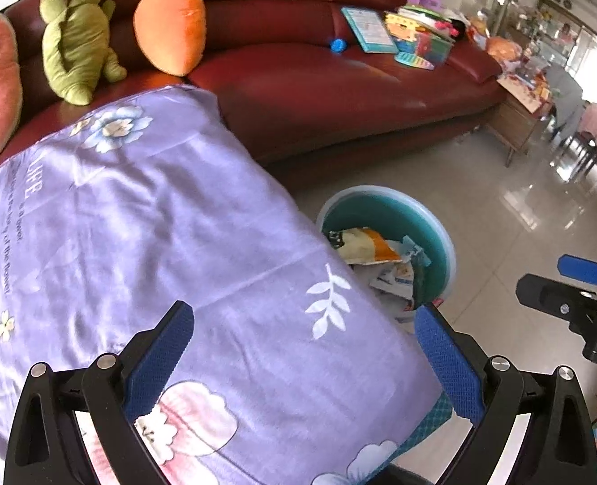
<question>Distance of the point at (216, 217) from the lens?</question>
<answer>roughly 296 mm</answer>
<question>Is the point at (268, 20) nearer to the point the photo was taken from than the point at (346, 34)? (Y/N)</question>
<answer>Y</answer>
<question>Looking at this photo, would you say the point at (174, 257) is nearer to the camera than the point at (201, 174)? (Y/N)</question>
<answer>Y</answer>
<question>In terms of distance to the camera, which is greater: the point at (405, 200) or the point at (225, 314)?</question>
<answer>the point at (405, 200)</answer>
